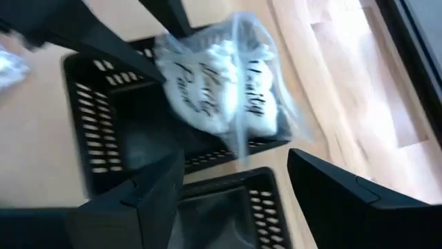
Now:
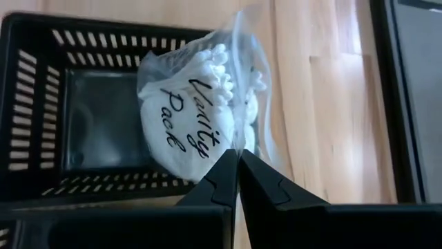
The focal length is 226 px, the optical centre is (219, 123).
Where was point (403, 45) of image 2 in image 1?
out of view
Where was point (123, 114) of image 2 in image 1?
[161, 117]
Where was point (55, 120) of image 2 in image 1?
[110, 134]
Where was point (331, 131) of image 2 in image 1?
[350, 86]
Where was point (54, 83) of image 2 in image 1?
[103, 104]
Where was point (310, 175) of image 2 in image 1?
[340, 131]
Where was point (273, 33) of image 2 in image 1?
[272, 13]
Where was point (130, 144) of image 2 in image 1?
[174, 140]
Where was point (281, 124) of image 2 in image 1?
[300, 92]
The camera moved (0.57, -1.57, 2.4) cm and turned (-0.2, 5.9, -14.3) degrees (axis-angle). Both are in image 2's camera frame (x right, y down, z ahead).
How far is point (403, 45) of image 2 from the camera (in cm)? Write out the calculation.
Same point in image 1: out of view, so can't triangulate
Estimated depth ~ 26.2 cm
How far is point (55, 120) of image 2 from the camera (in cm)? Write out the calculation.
Same point in image 1: (110, 134)
Lens distortion: small
Corrected for the turn = (110, 134) rotated by (0.2, -5.9, 14.3) degrees = (81, 102)
Disparity in x = 81 - 55 = 26 px
Pixels from centre = 81 - 219 = -138 px
Depth = (focal length * move right - pixels from centre * move ahead) / disparity = (226 * 0.57 - (-138) * 2.4) / 26 = (128.82 - (-331.2)) / 26 = 460.02 / 26 = 17.7 cm
